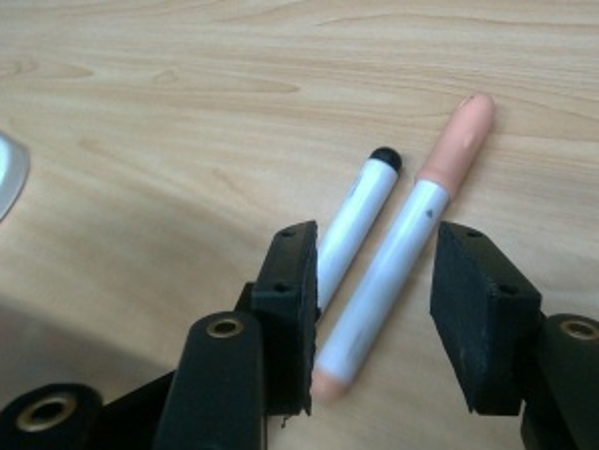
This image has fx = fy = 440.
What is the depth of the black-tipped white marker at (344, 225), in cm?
17.1
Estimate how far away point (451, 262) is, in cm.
9.6
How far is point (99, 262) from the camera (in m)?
0.231
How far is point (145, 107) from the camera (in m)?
0.272
